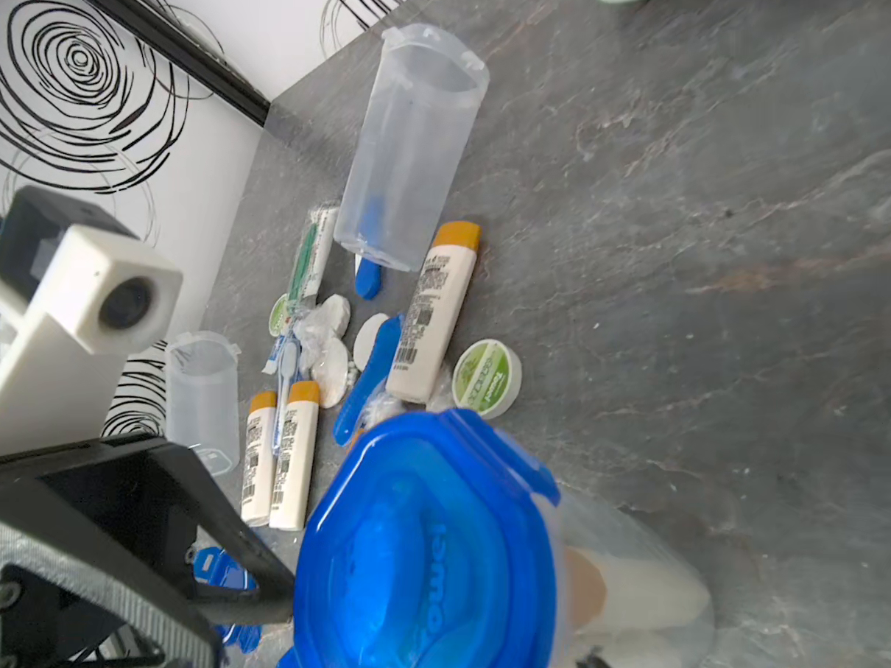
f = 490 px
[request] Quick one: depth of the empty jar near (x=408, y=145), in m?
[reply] Approx. 0.357 m.
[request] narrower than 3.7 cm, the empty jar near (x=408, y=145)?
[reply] No.
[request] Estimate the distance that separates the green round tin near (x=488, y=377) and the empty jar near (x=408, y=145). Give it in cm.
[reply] Approx. 17.5 cm.
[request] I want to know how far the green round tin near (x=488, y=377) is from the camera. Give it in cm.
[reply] Approx. 29.9 cm.
